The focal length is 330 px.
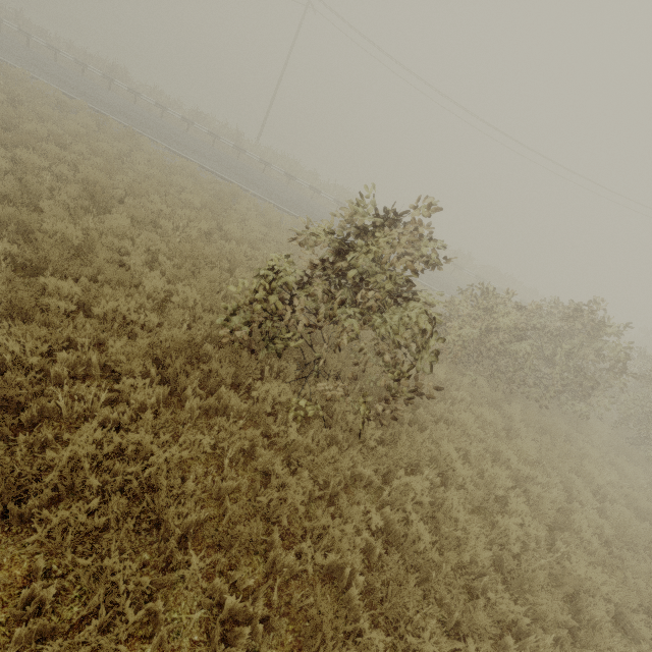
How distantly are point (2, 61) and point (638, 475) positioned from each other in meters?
31.1

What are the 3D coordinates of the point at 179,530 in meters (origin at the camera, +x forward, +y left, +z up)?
(3.38, 1.52, -2.12)

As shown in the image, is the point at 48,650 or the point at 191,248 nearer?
the point at 48,650

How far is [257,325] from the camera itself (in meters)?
5.88

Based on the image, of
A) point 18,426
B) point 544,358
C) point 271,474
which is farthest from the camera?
point 544,358

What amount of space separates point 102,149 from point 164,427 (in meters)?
11.6

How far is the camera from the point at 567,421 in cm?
1084

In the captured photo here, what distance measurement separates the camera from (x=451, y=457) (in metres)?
6.26

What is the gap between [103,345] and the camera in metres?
5.11

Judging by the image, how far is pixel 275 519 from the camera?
162 inches

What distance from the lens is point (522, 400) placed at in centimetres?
1023

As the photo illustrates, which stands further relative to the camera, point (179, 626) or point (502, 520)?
point (502, 520)

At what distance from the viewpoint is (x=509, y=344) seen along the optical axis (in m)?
9.55

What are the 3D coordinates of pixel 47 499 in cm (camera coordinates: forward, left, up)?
(309, 264, -165)

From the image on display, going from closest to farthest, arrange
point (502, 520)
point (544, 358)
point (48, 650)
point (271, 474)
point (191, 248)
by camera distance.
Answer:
point (48, 650)
point (271, 474)
point (502, 520)
point (191, 248)
point (544, 358)

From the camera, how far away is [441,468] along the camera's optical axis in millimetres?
6234

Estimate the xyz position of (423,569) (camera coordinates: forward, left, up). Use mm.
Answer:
(4172, -1245, -3122)

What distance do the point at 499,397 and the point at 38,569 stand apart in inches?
388

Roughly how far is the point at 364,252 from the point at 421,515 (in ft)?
12.4

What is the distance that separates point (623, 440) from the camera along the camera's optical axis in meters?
11.1

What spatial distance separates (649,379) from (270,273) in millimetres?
13153

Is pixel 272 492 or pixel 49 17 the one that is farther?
pixel 49 17

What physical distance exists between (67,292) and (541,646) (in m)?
8.13
